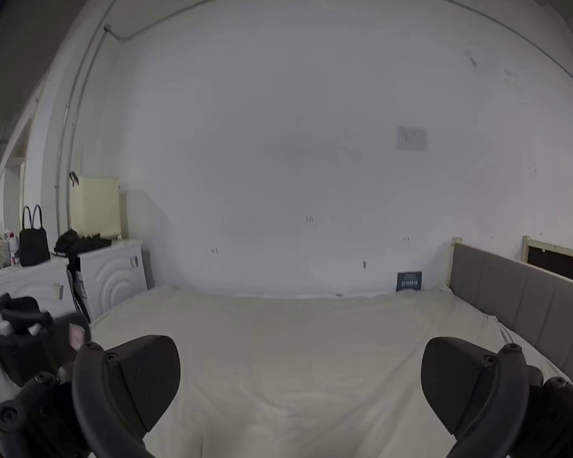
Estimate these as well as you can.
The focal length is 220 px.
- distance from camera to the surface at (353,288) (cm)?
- about 129.3 cm
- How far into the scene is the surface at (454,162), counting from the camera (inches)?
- about 42.8 in
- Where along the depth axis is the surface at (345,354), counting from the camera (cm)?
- about 67.9 cm
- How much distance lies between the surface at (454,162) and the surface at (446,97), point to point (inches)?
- about 18.9 in
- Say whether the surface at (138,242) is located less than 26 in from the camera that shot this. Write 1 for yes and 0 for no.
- 0
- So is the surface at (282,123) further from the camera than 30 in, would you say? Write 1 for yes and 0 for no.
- 1
